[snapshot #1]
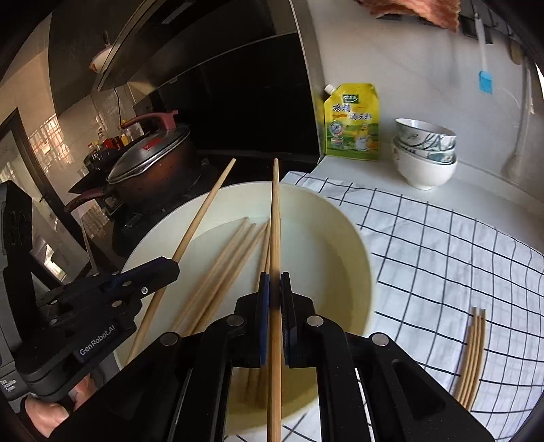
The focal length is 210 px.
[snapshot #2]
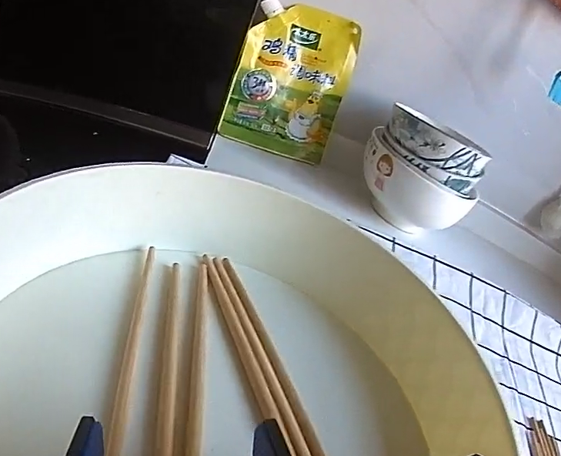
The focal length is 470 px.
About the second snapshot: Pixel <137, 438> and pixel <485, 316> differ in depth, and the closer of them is pixel <137, 438>.
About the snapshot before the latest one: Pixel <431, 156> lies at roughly 24.3 cm from the camera.
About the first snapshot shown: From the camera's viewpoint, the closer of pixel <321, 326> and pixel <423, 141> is pixel <321, 326>.
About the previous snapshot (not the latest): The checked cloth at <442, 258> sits 21.5 cm from the camera.
